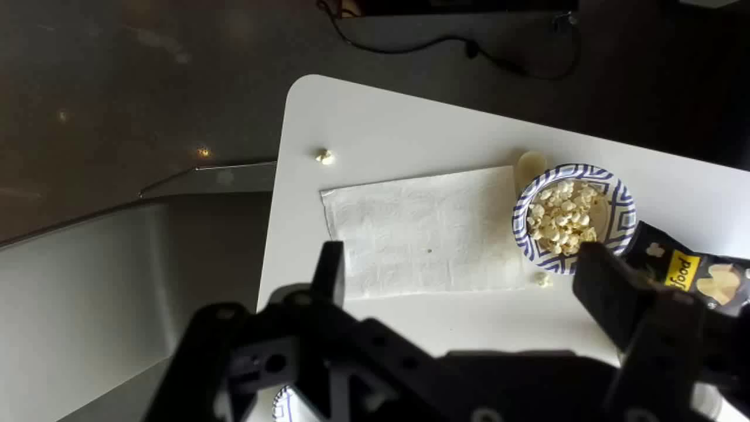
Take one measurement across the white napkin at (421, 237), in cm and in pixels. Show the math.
True size ≈ 17.7 cm
Opposite edges: (416, 178), (427, 292)
Apparent size = sqrt((427 - 416)^2 + (292 - 178)^2) = 115 px
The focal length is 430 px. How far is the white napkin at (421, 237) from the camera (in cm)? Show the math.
Distance = focal length * true size / apparent size = 430 * 17.7 / 115 = 66.2 cm
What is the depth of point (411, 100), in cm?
58.2
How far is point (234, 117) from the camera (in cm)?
149.2
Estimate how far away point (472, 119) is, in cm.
57.3
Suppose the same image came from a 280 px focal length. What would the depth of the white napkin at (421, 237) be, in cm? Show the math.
Distance = focal length * true size / apparent size = 280 * 17.7 / 115 = 43.1 cm
